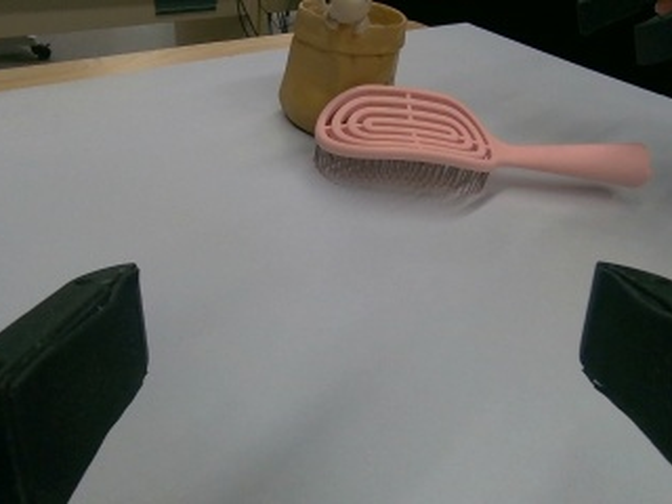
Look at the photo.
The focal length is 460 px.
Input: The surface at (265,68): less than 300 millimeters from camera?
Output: No.
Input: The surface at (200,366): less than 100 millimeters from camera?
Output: No.
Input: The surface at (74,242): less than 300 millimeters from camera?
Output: Yes.
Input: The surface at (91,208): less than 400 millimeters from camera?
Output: Yes.
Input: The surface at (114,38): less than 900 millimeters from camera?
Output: No.
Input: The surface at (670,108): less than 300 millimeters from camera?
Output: No.
